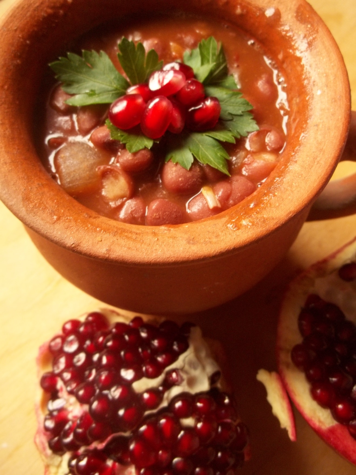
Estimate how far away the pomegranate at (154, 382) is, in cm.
17.5
